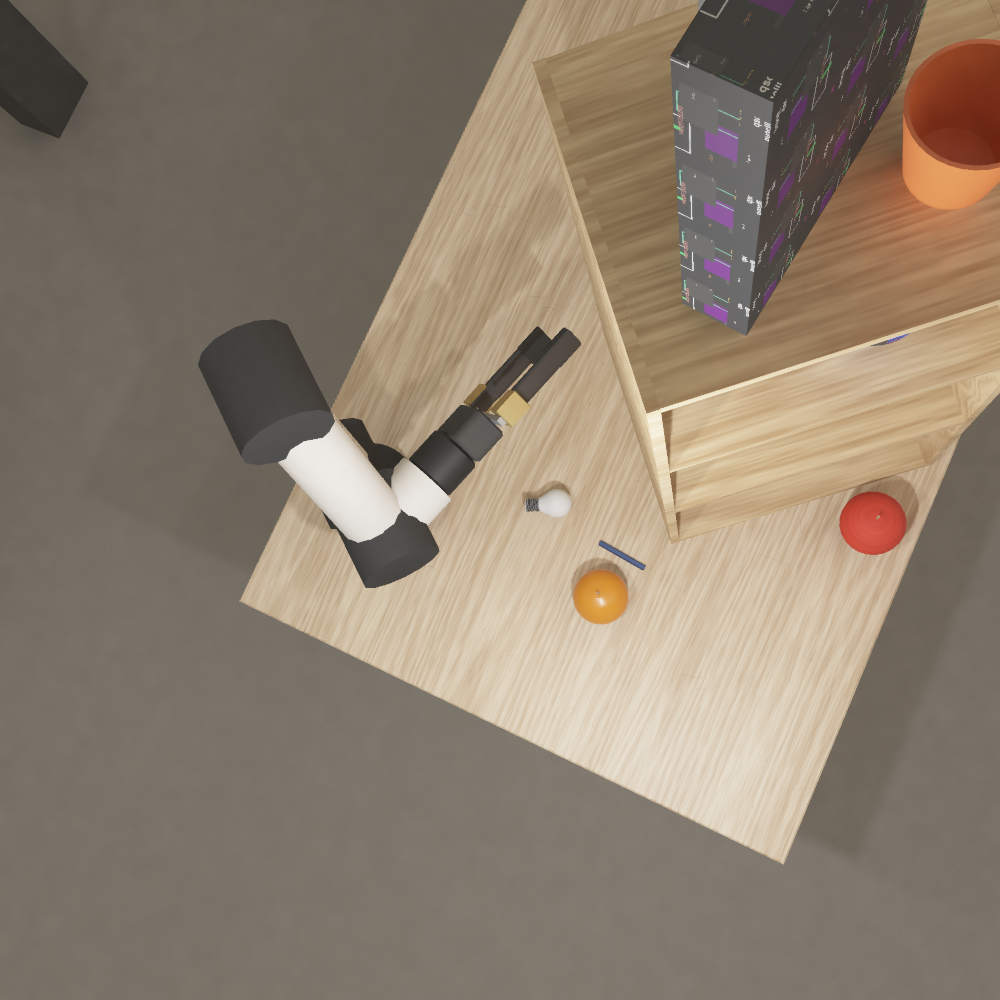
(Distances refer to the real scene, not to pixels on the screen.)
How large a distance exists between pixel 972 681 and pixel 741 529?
94.5 centimetres

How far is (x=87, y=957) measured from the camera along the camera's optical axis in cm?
214.0

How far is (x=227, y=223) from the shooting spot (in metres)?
2.395

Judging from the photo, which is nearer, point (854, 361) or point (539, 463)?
point (854, 361)

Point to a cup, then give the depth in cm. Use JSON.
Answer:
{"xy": [953, 125], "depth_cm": 69.6}

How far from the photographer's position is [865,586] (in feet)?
3.963

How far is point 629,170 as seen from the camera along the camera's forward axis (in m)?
0.738

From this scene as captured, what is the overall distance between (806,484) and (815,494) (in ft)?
0.050

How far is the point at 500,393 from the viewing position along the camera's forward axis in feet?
3.884

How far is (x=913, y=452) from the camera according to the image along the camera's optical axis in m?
1.217

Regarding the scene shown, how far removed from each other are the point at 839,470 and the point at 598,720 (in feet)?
1.296

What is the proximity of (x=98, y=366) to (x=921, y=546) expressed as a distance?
1753 mm

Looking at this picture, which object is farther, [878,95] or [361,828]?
[361,828]

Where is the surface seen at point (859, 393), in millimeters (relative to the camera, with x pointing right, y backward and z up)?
(289, -867, 85)

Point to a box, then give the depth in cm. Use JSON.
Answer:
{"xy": [772, 132], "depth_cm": 45.8}

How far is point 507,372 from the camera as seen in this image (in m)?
1.182

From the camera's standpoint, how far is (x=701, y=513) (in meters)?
1.247

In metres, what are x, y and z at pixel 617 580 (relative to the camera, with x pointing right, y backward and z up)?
(0.132, -1.213, -0.090)

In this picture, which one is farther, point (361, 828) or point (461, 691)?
point (361, 828)
